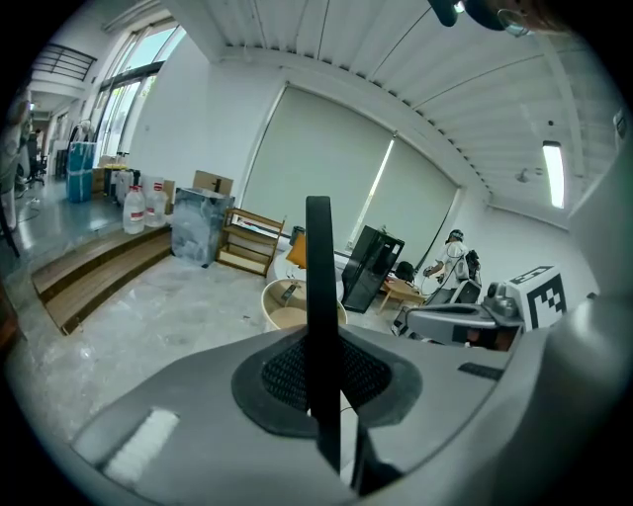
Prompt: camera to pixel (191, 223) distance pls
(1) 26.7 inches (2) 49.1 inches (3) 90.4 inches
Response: 2

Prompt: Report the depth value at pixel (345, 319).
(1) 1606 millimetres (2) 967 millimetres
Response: 2

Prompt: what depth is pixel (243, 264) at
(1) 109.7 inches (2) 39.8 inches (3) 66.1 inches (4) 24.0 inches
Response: 3

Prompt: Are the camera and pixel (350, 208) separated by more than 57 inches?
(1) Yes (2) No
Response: 1

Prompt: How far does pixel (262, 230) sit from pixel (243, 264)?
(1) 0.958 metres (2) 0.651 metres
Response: 2

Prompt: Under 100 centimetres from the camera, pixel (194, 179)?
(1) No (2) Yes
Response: 1

